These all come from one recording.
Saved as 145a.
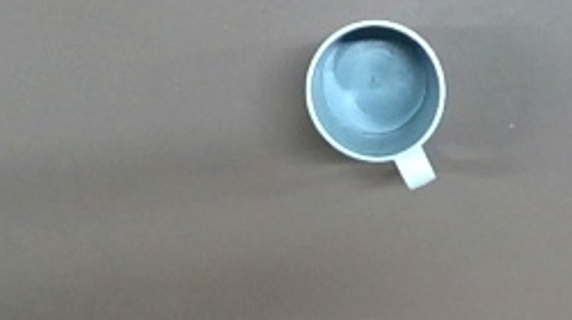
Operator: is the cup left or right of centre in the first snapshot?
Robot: right
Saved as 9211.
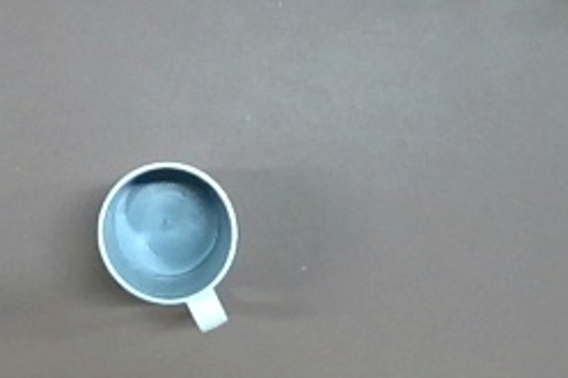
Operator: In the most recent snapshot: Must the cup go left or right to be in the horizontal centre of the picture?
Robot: right
